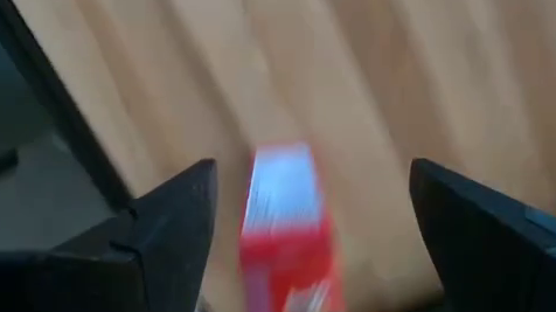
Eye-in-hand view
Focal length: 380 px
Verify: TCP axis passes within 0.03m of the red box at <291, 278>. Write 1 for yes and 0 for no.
0

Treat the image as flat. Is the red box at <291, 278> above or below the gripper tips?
below

